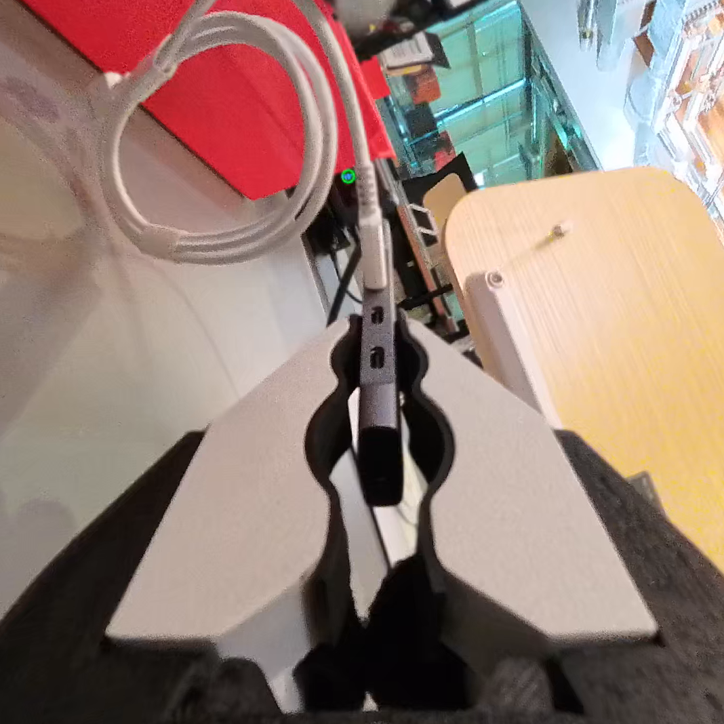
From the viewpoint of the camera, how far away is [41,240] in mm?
175

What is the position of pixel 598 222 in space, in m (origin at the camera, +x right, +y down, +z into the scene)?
(0.179, -0.103, 0.405)

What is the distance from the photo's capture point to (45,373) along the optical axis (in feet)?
0.509

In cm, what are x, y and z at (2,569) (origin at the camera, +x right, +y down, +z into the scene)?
(-7.8, 4.6, 12.1)

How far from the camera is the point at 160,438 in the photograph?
7.48 inches

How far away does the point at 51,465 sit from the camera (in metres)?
0.144

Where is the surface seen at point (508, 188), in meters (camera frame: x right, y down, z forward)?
(0.108, -0.124, 0.396)

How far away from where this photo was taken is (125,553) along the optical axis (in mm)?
74

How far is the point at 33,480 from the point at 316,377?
0.269ft

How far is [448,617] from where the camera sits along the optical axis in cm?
6.9

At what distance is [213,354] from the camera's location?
0.820 feet

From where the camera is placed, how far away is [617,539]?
0.237ft

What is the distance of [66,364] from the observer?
0.164 m
